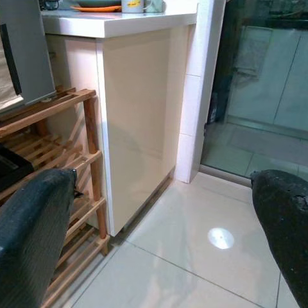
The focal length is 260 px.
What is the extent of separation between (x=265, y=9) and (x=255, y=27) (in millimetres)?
64

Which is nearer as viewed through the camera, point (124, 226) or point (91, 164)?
point (91, 164)

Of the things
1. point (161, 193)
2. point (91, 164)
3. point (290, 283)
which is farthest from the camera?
point (161, 193)

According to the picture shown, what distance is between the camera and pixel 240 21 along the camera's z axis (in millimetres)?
1013

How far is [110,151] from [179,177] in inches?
23.50

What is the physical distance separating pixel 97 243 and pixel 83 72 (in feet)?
1.889

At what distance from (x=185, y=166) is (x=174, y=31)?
0.602 m

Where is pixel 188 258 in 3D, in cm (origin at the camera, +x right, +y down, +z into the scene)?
(12.1, 37.4, 93.1)

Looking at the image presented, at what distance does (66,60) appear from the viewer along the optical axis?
2.121 feet

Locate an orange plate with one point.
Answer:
[100, 9]

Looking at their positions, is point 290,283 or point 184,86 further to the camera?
point 184,86

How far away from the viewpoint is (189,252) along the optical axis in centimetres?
95.2

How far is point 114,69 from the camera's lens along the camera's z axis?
25.59 inches

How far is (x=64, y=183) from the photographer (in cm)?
8.7

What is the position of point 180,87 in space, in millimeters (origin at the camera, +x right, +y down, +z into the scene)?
(103, -263, 1023)

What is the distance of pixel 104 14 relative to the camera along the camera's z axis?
32.33 inches

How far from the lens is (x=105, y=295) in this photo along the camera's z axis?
2.698 ft
